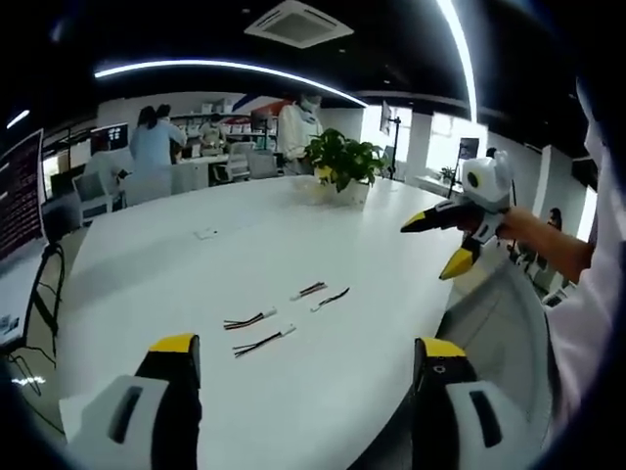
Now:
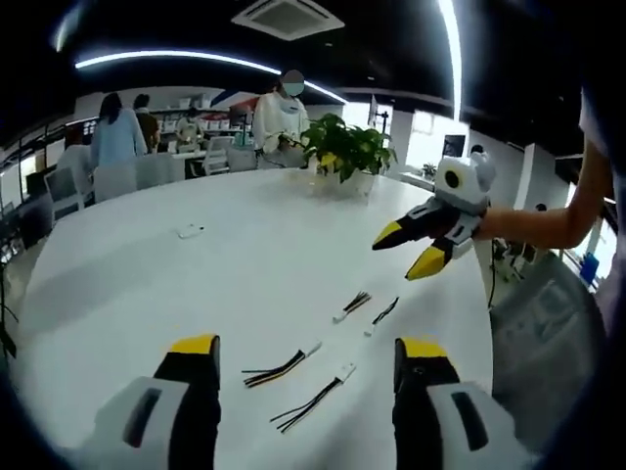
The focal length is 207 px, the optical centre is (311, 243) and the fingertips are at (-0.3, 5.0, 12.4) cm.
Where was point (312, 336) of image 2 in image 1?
[272, 306]
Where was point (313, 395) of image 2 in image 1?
[260, 339]
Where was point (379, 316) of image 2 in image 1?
[326, 300]
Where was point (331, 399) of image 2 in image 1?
[272, 344]
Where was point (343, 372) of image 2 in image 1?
[285, 329]
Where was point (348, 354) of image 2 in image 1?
[294, 320]
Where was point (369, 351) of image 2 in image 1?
[311, 320]
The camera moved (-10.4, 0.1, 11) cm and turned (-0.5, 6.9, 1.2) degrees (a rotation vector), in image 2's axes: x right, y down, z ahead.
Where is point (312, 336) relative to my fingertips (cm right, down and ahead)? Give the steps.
Match in image 1: (272, 306)
Lens distortion: small
Corrected for the turn = (272, 306) rotated by (0.5, -6.9, -1.2) degrees = (247, 307)
Parallax in x = 247 - 312 = -65 px
Pixels from centre = 247 - 311 = -64 px
Depth = (focal length * move right - pixels from centre * move ahead) / parallax = (207 * (-10.4) - (-64) * 11) / (-65) = (-2152.8 - (-704)) / (-65) = -1448.8 / (-65) = 22.3 cm
Right of the camera ≈ 0.1 cm
Down from the camera ≈ 10.8 cm
Offset = (right, down, depth) - fingertips = (0.1, 10.8, 22.3) - (-0.3, 5.0, 12.4) = (0.4, 5.8, 9.9) cm
Is that point where the fingertips would close? no
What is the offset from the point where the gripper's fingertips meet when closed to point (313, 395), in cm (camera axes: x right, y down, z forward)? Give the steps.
Match in image 1: (260, 339)
Lens distortion: too large to triangulate
Estimated depth ≈ 15.2 cm
Right of the camera ≈ 0.2 cm
Down from the camera ≈ 13.8 cm
Offset = (right, down, depth) - fingertips = (0.2, 13.8, 15.2) - (-0.3, 5.0, 12.4) = (0.5, 8.8, 2.8) cm
Is that point where the fingertips would close? no
